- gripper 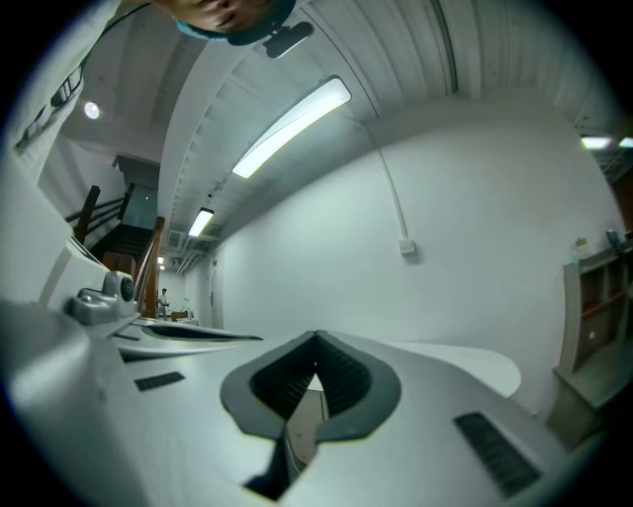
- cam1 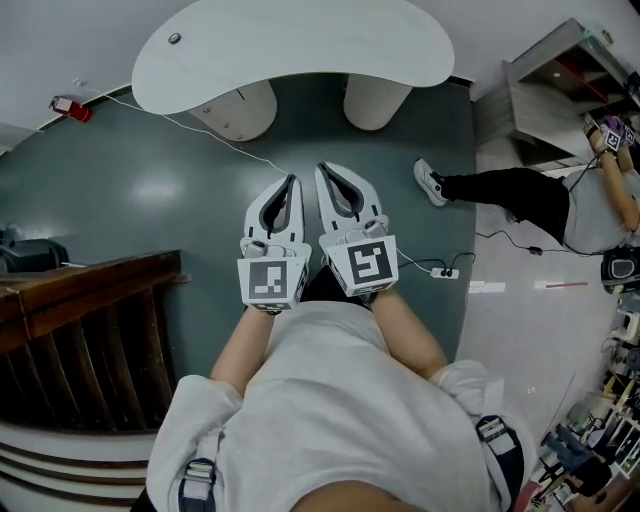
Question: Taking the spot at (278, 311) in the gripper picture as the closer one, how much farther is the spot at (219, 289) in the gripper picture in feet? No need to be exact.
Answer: 4 ft

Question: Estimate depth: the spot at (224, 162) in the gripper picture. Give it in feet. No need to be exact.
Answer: 5 ft

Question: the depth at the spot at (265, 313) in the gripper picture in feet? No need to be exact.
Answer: 5 ft

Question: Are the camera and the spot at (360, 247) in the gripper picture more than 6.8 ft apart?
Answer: no

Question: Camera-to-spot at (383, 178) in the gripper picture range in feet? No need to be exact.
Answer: 3 ft

